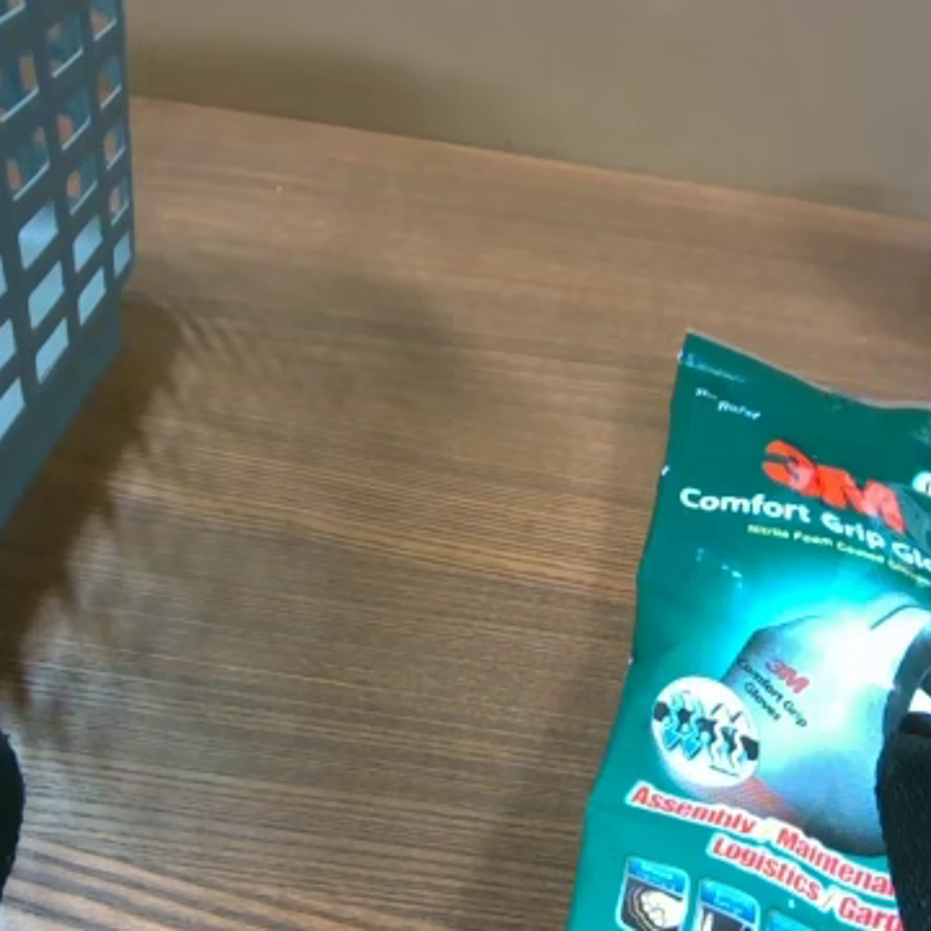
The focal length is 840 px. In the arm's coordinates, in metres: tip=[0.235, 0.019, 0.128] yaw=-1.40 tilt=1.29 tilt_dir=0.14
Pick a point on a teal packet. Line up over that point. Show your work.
Teal packet: pixel (823, 593)
Where the gripper would land: below the picture
Error right in the picture ≈ 0.136 m
Error up in the picture ≈ 0.130 m
Picture right, in the arm's axes = (cos(yaw), sin(yaw)) = (cos(-1.40), sin(-1.40)) = (0.170, -0.985)
Picture up, in the arm's axes = (-sin(yaw), cos(yaw)) = (0.985, 0.170)
Move = error right · picture right + error up · picture up = 0.136 · (0.170, -0.985) + 0.130 · (0.985, 0.170) = (0.151, -0.112) m
Goal = tip + move = (0.235, 0.019) + (0.151, -0.112) = (0.386, -0.093) m
Distance to move = √(0.151² + (-0.112)²) = 0.188 m
Lined up before moving (within 0.02 m)? 0.188 ≥ 0.02, so no
